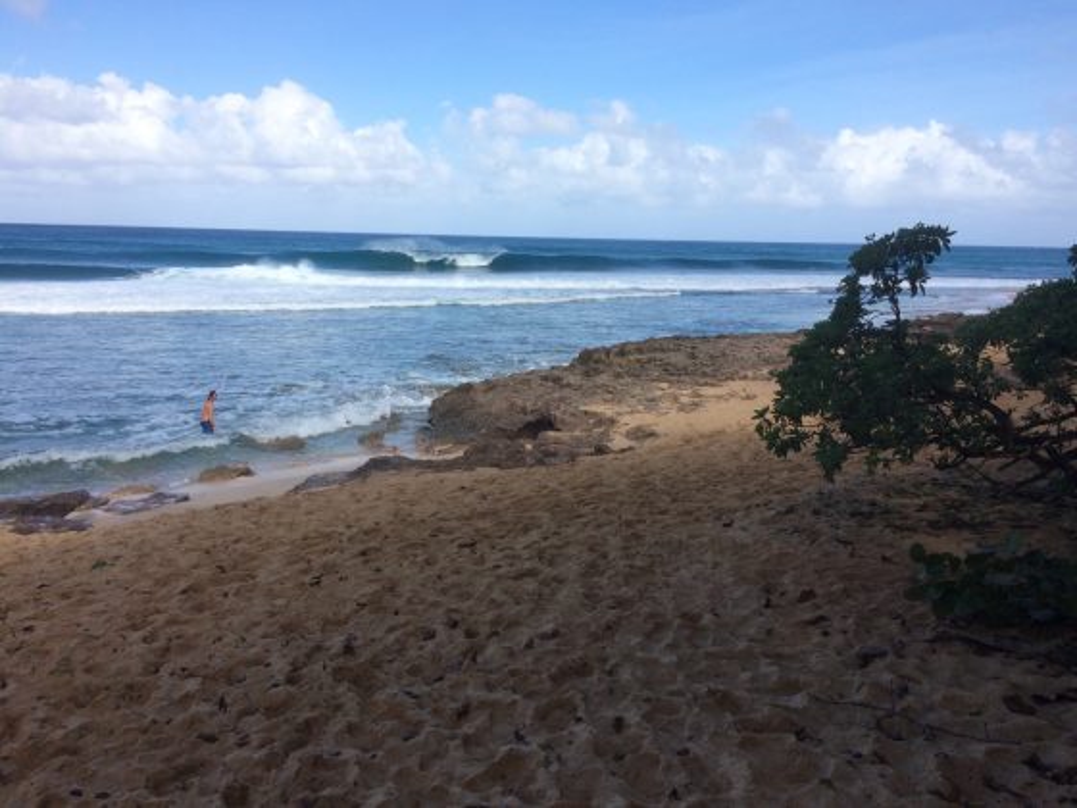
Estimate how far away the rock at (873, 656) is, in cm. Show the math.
Edges: (856, 664), (886, 647)
Actual size ≈ 15.0 cm
Apparent size = √((886 − 856)² + (664 − 647)²) = 34 px
Focal length ≈ 880 px
Distance = focal length × actual size / apparent size = 880 × 15.0 / 34 = 388.2 cm
